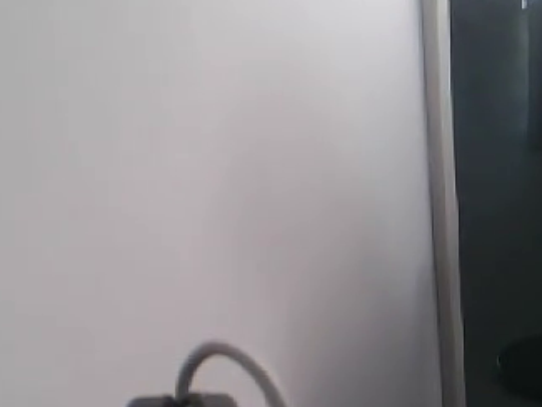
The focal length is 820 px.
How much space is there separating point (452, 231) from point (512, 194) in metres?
2.465

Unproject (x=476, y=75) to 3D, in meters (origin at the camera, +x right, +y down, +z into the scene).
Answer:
(0.837, -0.524, 3.570)

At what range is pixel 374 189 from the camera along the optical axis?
4.426 feet

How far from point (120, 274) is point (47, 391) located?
139 mm

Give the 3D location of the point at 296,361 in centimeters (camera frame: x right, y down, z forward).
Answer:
(3.5, 22.1, 115.8)

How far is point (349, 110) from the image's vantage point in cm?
124.3

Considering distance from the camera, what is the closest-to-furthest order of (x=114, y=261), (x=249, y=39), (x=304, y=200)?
(x=114, y=261), (x=249, y=39), (x=304, y=200)

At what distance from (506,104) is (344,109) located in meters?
2.658

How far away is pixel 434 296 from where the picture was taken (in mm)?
1653

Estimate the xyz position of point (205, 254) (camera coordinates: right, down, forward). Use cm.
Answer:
(-7.4, 5.8, 93.7)

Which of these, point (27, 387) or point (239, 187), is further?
point (239, 187)

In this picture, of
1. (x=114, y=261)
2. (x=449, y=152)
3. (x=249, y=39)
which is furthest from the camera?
(x=449, y=152)

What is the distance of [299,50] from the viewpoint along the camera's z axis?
109.3cm

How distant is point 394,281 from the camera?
146.4 centimetres

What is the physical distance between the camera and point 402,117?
56.32 inches

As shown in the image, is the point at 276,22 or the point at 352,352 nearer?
the point at 276,22

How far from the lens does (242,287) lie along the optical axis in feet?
3.335

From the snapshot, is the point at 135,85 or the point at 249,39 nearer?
the point at 135,85

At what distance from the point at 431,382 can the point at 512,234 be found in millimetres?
2223

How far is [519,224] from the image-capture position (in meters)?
3.863

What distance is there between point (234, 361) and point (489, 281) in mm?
2546

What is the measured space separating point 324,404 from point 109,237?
0.586m

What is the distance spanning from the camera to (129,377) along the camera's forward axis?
831mm
